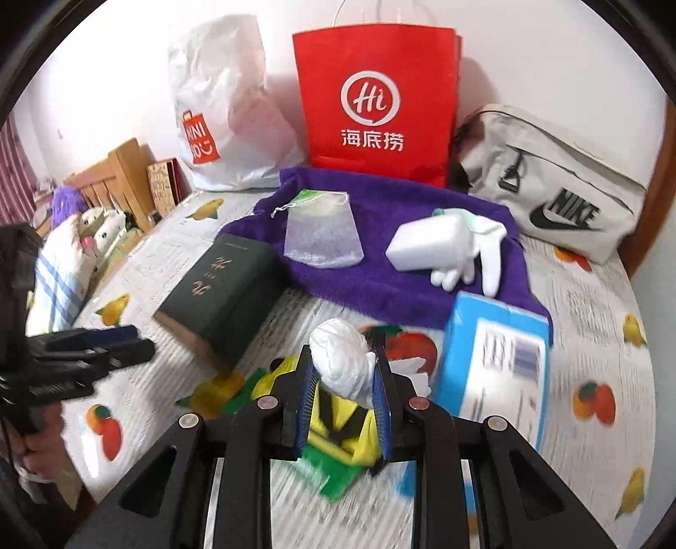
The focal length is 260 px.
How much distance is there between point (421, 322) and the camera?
235mm

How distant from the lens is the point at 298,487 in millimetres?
156

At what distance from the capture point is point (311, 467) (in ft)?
0.540

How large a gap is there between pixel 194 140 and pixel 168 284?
246 millimetres

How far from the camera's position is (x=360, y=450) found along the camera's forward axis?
0.475ft

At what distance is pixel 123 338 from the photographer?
170mm

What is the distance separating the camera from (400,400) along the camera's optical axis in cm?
8.0

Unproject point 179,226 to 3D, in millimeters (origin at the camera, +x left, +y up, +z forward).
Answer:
(295, 109, 392)

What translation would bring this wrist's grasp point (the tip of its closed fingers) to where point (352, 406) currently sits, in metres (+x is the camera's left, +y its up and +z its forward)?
(-0.005, -0.047, 0.040)

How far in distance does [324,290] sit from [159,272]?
26.6 centimetres

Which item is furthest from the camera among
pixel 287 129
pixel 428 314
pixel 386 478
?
pixel 287 129

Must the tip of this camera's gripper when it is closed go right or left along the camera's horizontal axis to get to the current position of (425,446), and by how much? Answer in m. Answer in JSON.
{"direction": "right", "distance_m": 0.021}

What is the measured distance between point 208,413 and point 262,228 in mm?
226

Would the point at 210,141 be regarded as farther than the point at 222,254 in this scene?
Yes

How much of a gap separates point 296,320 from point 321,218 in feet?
0.441

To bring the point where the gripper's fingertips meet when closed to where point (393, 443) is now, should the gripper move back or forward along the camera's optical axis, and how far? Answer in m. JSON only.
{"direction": "back", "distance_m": 0.066}

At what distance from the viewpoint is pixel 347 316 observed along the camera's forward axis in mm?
256

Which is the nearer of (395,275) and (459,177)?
(395,275)

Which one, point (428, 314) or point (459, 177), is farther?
point (459, 177)

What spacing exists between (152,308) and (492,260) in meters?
0.409

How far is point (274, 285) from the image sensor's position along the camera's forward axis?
0.253 meters

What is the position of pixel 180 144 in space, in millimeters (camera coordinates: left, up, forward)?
(329, 288, 388)

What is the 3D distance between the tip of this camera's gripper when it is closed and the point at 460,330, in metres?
0.094

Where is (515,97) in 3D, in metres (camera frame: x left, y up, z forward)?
(-0.295, 0.326, 0.280)

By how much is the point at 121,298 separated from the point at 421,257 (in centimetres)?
42.3

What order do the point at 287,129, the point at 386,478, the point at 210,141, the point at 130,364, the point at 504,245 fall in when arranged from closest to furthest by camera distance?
the point at 130,364 → the point at 386,478 → the point at 504,245 → the point at 210,141 → the point at 287,129

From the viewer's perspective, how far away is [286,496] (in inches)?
5.92
